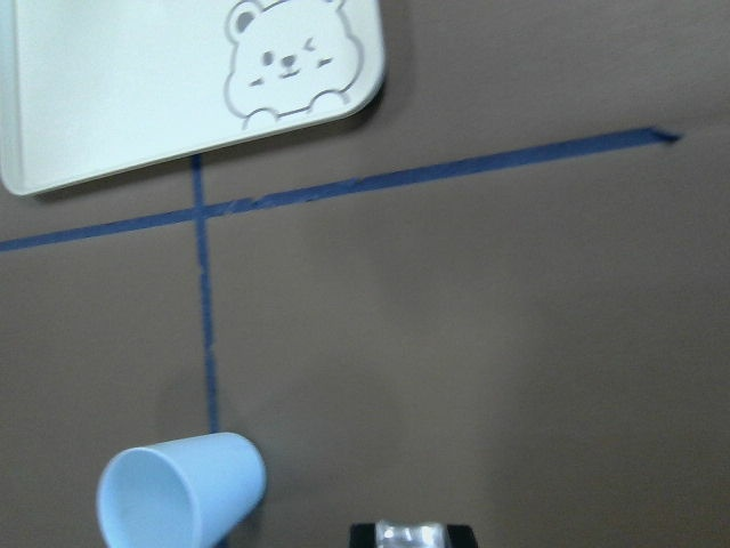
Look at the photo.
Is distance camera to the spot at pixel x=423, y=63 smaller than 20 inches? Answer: yes
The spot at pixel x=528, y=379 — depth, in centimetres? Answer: Estimated at 30.6 centimetres.
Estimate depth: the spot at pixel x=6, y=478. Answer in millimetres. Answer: Estimated at 483 millimetres.
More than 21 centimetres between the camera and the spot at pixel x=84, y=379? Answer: yes
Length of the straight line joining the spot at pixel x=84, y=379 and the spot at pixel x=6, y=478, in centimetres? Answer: roughly 14.1 centimetres
